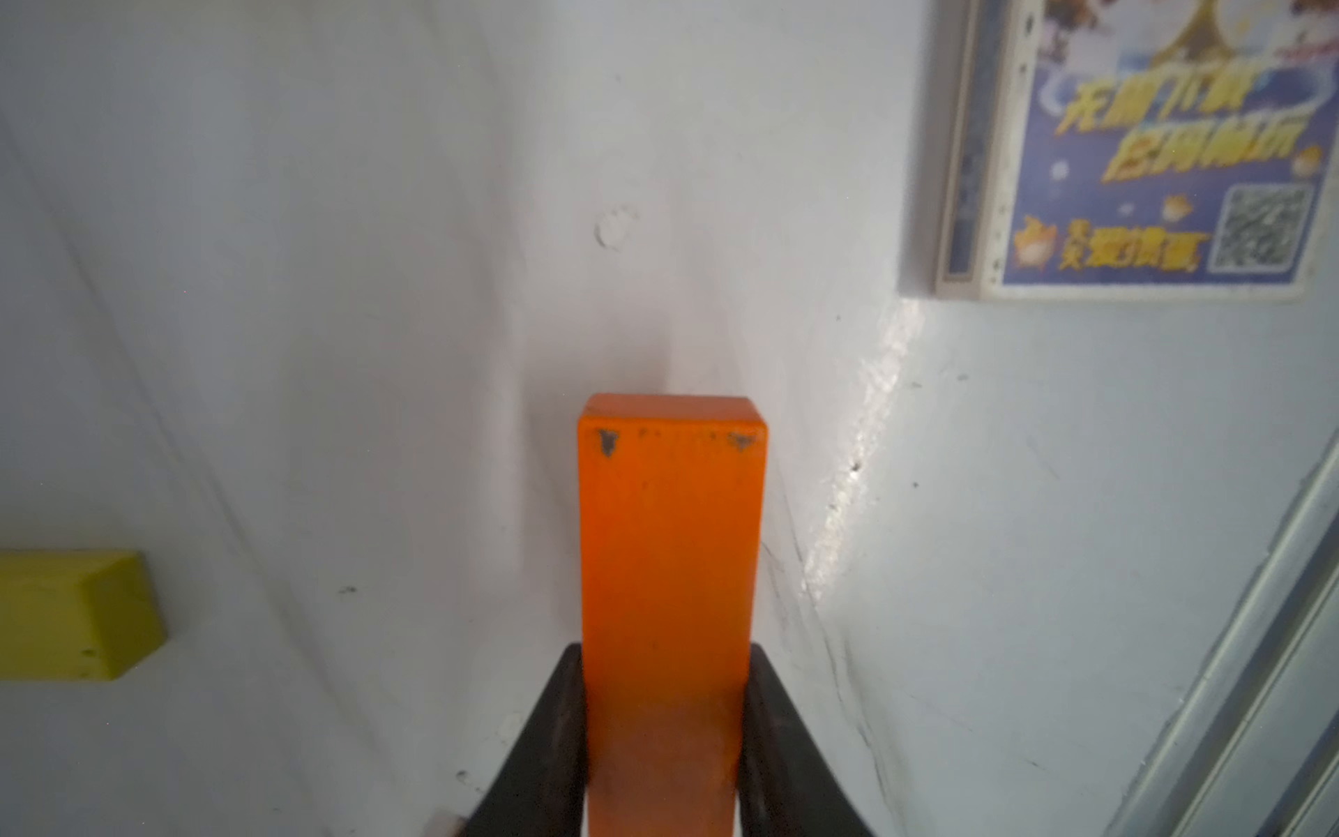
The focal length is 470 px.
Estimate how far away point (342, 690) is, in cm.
14.0
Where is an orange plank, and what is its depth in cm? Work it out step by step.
Location: (671, 455)
Opposite edges: (583, 615), (750, 615)
Span in pixels = 750 - 583 = 167 px
True span ≈ 2.7 cm
Distance = focal length * true span / span in pixels = 470 * 2.7 / 167 = 7.6 cm
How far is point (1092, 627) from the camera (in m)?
0.124
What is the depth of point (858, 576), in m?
0.123
